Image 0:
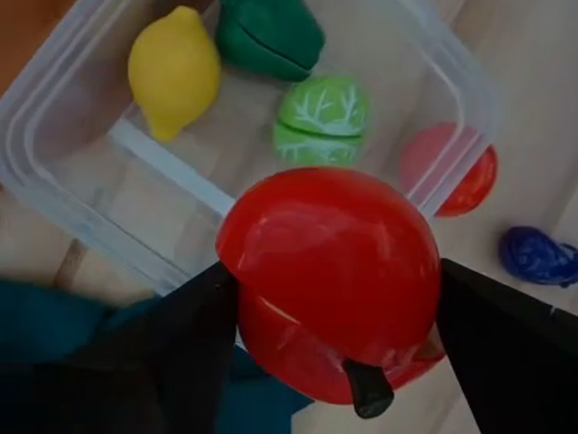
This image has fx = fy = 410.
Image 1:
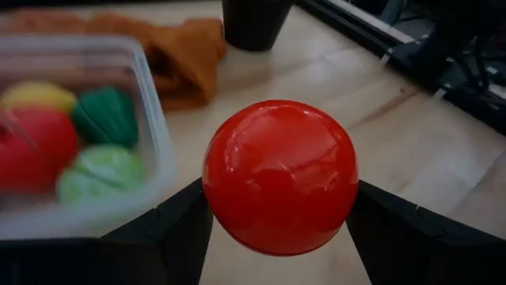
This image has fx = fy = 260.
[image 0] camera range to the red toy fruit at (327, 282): 8.3 centimetres
